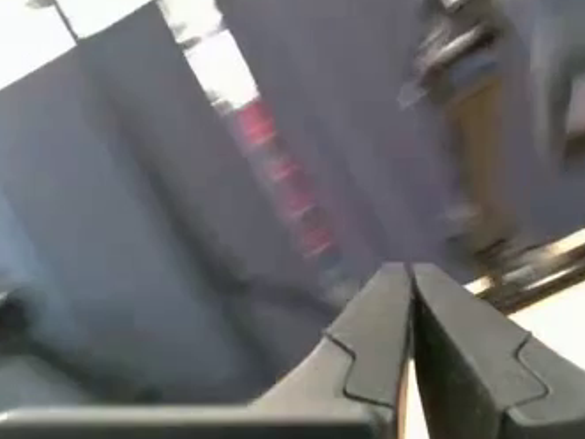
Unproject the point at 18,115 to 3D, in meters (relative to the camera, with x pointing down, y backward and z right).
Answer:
(-0.281, -1.630, -0.731)

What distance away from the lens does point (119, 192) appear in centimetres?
161.5

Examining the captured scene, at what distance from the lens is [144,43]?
4.999 ft

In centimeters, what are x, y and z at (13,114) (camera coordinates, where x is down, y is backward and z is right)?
(-28.6, -163.1, -74.5)

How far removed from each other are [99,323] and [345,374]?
5.719 ft

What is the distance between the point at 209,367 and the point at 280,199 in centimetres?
51.6

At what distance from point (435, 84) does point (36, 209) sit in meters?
1.433

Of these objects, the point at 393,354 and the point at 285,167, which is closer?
the point at 393,354

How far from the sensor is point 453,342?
0.242 ft

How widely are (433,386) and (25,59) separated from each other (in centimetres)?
172.8

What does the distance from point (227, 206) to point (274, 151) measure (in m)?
0.203

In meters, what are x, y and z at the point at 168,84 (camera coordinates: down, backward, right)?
(-0.353, -1.531, -0.317)

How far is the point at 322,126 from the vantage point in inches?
56.79

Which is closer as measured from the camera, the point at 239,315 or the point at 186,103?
the point at 239,315

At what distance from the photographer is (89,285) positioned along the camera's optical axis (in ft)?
5.532

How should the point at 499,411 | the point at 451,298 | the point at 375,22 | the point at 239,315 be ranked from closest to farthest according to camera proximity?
the point at 499,411, the point at 451,298, the point at 239,315, the point at 375,22

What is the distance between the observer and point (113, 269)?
1.660 metres

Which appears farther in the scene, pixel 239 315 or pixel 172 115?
pixel 172 115

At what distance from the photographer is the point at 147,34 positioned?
1517 mm

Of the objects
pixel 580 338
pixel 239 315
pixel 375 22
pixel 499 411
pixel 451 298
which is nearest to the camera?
pixel 499 411

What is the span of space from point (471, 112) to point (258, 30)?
1012 mm

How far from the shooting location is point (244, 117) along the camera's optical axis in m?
1.494

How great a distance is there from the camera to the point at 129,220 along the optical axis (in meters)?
1.623
